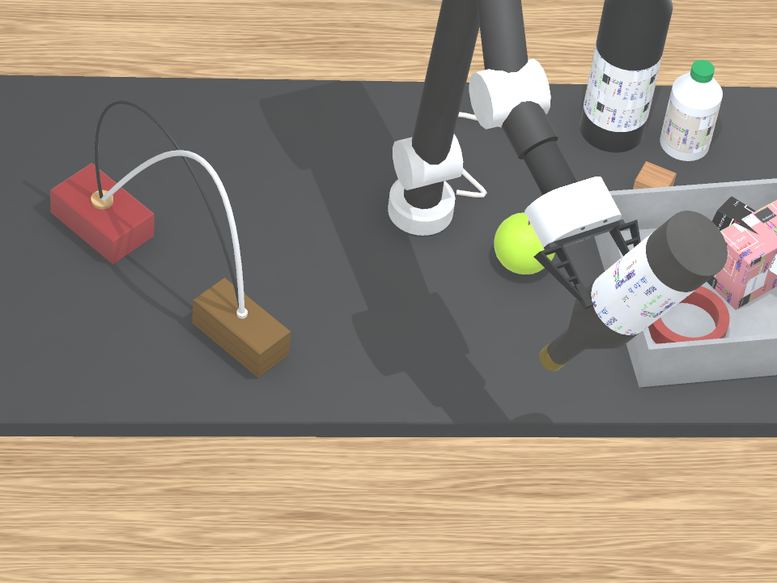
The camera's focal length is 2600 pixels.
Next: depth of the spot at pixel column 755, row 213 minus depth of the bottle located at column 642, row 287. In centimeters, please. Format: JSON -> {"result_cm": 55}
How big is the depth gap between the spot at pixel column 582, row 76 and the spot at pixel column 248, row 116, in centimeters? Format: JSON -> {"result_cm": 137}
I'd like the distance from the camera to the spot at pixel column 151, row 282. In centimeters, please. Format: JSON -> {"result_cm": 326}
How far is the bottle located at column 642, row 287 located from the spot at pixel column 685, row 321, in centimeters? Format: JSON -> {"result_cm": 56}
Less than 700 centimetres from the camera: is that where the spot at pixel column 640, row 208 is? Format: JSON -> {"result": true}
Please tell me the depth of the spot at pixel column 457, row 21 as seen from the camera. In centimeters, please. Format: JSON -> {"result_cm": 304}
